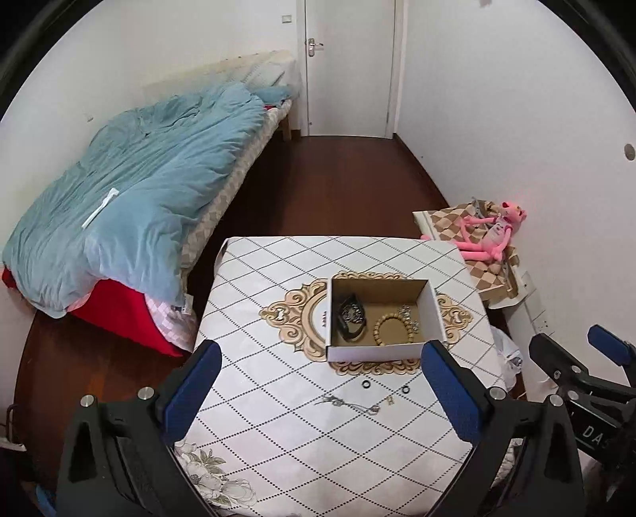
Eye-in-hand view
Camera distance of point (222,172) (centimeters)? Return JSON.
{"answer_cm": 70.8}

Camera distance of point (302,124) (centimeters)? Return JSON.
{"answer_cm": 212.9}

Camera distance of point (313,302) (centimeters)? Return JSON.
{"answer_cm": 45.5}

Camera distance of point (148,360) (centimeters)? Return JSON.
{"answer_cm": 78.6}

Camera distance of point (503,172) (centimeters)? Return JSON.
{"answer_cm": 75.5}

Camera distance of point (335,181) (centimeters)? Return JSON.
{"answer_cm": 160.3}

